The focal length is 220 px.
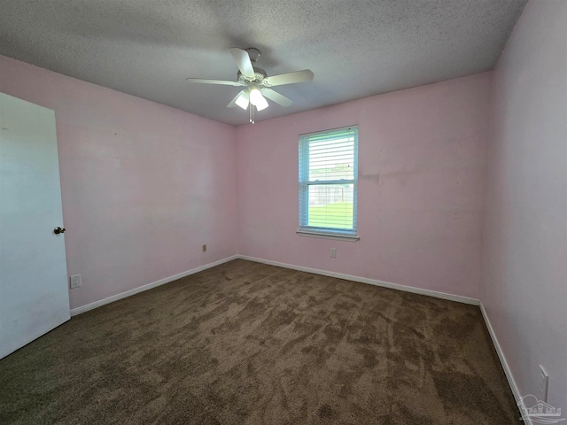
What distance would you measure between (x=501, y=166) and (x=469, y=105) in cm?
93

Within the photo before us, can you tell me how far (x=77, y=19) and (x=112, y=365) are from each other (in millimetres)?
2438

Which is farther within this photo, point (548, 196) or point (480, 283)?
point (480, 283)

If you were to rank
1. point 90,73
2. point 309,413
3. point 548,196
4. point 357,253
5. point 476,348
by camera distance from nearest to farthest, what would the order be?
point 548,196
point 309,413
point 476,348
point 90,73
point 357,253

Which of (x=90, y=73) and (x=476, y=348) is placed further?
(x=90, y=73)

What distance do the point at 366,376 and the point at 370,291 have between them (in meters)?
1.39

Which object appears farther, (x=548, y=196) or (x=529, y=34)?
(x=529, y=34)

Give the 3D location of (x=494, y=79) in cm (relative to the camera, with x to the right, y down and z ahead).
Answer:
(199, -125, 211)

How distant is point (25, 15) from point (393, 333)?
3.61 meters

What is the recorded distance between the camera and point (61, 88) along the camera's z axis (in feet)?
7.30

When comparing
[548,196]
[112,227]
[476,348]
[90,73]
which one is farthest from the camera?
[112,227]

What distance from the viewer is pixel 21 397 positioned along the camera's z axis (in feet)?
4.51

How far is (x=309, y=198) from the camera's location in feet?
11.6

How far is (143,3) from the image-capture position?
1.39 metres

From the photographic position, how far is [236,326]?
2111 millimetres

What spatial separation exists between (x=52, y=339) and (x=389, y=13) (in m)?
3.64

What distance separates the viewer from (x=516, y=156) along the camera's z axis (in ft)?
4.93

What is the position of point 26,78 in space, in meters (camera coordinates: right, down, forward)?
(-2.32, -1.21, 2.03)

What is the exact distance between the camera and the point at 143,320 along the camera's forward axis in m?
2.22

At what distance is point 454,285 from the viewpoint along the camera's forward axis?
8.29 ft

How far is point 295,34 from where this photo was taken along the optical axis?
5.57 ft

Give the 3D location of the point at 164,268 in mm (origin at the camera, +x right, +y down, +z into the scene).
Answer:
(-1682, 794, 3170)

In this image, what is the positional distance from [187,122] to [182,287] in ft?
7.81
